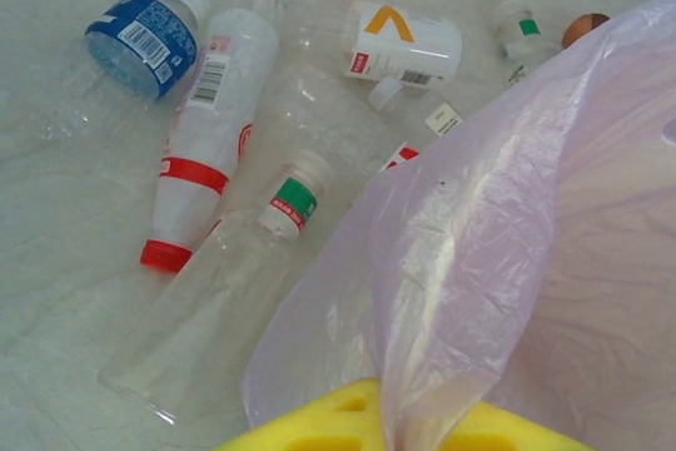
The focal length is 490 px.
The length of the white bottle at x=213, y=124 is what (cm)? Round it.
about 20 cm
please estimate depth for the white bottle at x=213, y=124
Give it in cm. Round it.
about 35 cm
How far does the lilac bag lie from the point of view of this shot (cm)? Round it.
about 21 cm
